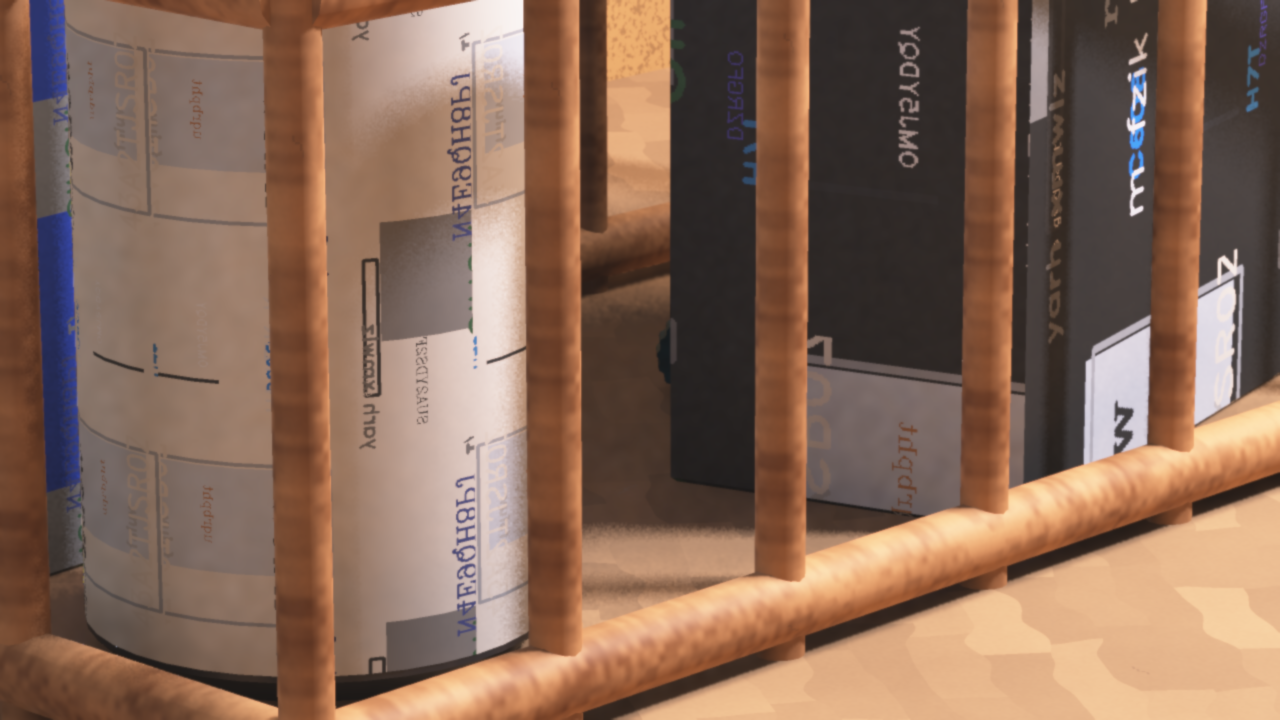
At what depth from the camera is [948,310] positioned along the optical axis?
72.1 centimetres

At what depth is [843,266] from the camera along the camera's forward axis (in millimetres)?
728

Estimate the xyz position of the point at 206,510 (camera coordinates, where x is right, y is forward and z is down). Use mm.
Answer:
(-59, 640, 20)

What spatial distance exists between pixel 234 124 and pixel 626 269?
0.846ft

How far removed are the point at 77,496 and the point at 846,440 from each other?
0.393ft

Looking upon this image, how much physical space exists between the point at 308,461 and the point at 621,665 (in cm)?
6.7

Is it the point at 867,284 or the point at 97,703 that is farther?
the point at 867,284

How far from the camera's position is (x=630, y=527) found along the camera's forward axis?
728 millimetres

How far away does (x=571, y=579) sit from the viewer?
0.628 m

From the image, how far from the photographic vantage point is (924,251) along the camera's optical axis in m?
0.721

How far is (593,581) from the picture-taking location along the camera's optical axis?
70.1cm

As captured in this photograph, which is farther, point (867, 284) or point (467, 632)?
point (867, 284)

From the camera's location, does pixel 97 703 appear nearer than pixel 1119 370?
Yes

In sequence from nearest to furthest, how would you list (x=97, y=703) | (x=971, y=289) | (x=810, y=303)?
(x=97, y=703)
(x=971, y=289)
(x=810, y=303)

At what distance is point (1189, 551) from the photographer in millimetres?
715

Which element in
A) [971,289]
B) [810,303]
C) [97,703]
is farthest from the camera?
[810,303]

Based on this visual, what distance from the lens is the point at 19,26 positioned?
24.22 inches

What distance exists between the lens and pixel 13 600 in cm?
63.4

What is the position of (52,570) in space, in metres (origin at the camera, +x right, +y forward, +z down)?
(-0.087, 0.703, 0.031)

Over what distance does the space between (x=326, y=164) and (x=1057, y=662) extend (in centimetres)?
12.7

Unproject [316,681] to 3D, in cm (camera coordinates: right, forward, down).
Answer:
(-4.1, 59.7, 4.1)

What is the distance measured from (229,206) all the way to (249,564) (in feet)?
0.163
